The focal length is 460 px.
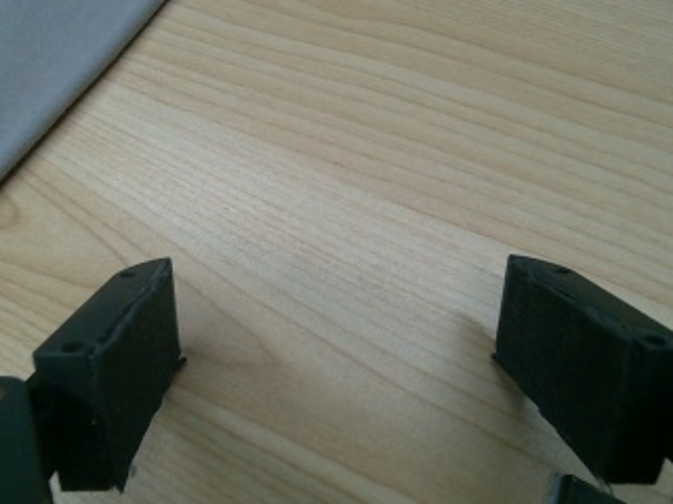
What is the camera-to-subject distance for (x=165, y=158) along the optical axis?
6.27 inches

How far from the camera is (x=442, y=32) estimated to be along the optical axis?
18.1 centimetres

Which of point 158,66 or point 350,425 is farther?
point 158,66

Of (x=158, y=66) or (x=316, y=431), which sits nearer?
(x=316, y=431)

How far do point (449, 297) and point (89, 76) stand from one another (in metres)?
0.16

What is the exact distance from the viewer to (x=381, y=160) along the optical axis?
6.22 inches

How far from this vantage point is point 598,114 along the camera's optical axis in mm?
166

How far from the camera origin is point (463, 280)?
14.2 centimetres

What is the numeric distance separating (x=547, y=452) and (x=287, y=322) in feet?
0.26

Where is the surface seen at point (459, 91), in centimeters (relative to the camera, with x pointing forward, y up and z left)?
(17.0, 5.9, -4.4)

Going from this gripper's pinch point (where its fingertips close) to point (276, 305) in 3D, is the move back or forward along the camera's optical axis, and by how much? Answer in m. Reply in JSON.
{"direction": "forward", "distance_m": 0.027}

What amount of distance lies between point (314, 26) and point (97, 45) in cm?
8.7

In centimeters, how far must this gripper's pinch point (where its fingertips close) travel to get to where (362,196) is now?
4.8

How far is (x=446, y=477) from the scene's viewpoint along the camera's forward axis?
0.12 m

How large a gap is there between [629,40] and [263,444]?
7.65 inches

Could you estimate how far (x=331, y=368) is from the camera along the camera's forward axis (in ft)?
0.43

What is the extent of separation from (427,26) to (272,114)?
0.07m

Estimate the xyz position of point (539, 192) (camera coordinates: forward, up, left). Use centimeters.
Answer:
(15.3, 1.9, -6.5)

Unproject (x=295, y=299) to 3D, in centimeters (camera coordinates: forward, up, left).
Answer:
(14.0, -1.5, 1.3)

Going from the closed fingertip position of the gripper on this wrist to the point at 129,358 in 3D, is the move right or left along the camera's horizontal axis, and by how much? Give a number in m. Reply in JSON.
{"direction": "left", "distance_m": 0.034}

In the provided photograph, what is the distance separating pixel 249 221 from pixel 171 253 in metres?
0.03

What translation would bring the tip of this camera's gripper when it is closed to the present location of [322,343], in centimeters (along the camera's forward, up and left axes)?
(2.2, -2.1, 0.4)

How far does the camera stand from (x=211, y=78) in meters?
0.17

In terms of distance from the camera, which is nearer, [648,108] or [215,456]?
[215,456]

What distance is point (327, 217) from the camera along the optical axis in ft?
0.49
